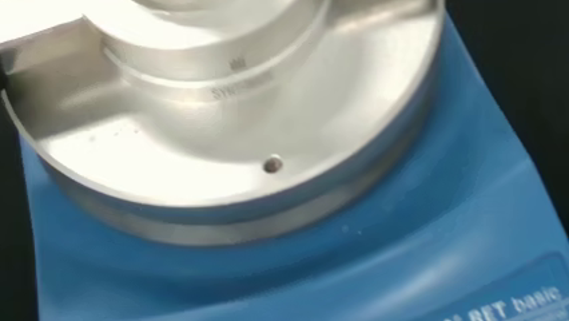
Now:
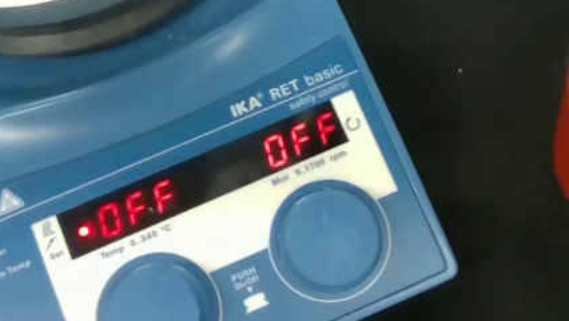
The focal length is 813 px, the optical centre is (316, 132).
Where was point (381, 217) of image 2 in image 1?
out of view
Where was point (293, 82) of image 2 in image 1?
[498, 305]
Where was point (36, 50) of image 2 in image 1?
[192, 241]
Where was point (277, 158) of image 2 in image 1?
out of view
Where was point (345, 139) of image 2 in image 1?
out of view
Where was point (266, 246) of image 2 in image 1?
out of view
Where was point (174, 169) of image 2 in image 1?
out of view
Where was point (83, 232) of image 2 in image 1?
out of view
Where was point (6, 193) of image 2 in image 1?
out of view
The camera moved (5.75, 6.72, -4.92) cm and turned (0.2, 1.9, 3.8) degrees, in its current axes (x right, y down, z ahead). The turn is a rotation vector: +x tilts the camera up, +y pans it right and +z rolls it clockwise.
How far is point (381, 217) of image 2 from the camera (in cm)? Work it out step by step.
Match in image 1: out of view, so can't triangulate
Estimated depth ≈ 28.3 cm
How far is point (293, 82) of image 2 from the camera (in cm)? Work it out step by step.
Match in image 1: (498, 305)
Lens distortion: small
With the camera's turn undone = (498, 305) rotated by (-0.2, -1.9, -3.8) degrees = (481, 295)
Parallax in y = 295 - 82 = 213 px
Pixels from centre = 295 - 132 = 163 px
Depth = (focal length * move down - pixels from centre * move ahead) / parallax = (813 * 6.72 - 163 * (-4.92)) / 213 = (5463.36 - (-801.96)) / 213 = 6265.32 / 213 = 29.4 cm
